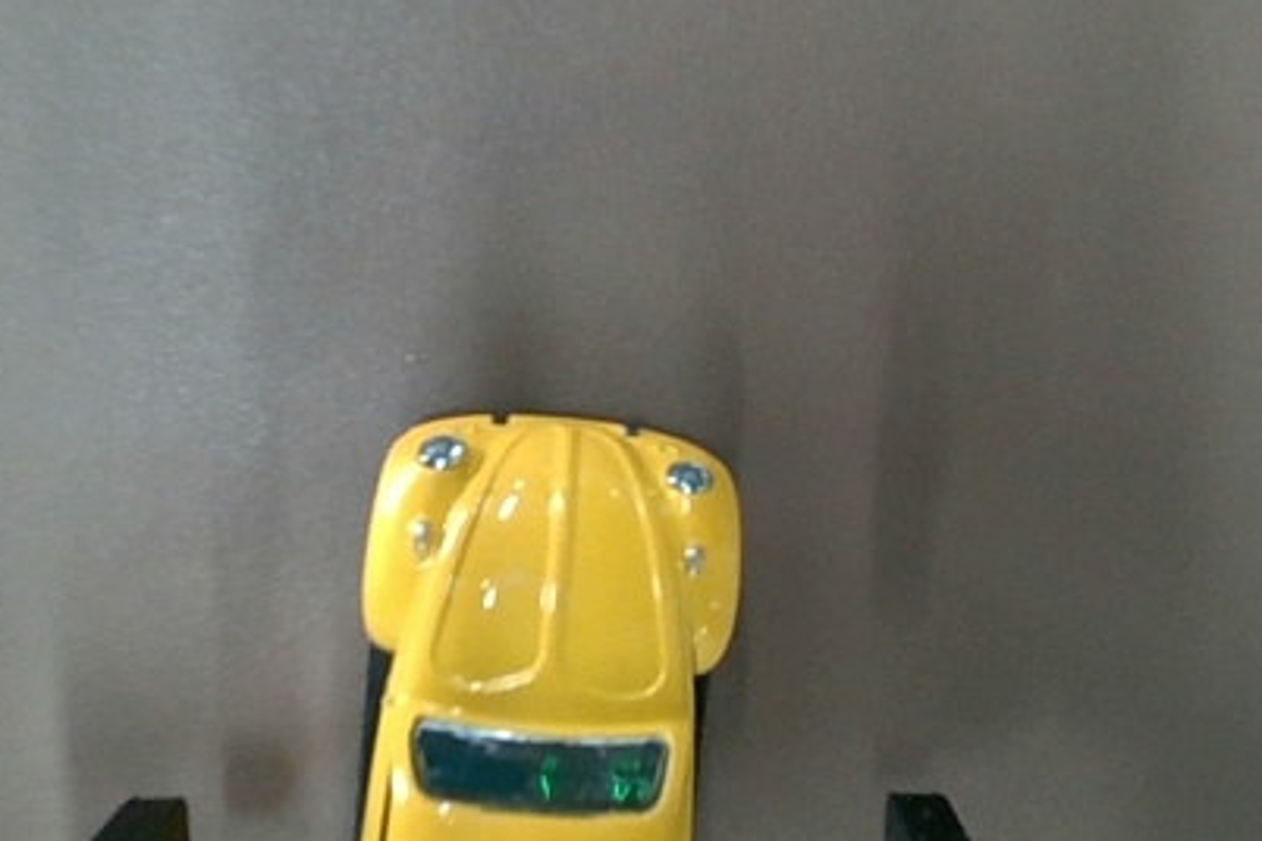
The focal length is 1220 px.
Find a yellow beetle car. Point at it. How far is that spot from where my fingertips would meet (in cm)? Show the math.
Where the fingertips would meet: at (539, 821), depth ≈ 16.4 cm
Yellow beetle car: at (554, 553), depth ≈ 14.5 cm
Ahead = object depth - fingertip depth = 14.5 - 16.4 = -1.9 cm
Right of the fingertips ≈ 0.3 cm
Down from the fingertips ≈ -3.9 cm
Distance = √(ahead² + right² + down²) = √((-1.9)² + 0.3² + (-3.9)²) = 4.3 cm
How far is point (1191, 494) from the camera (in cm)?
17.4
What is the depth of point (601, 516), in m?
0.147
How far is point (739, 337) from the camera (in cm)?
16.9
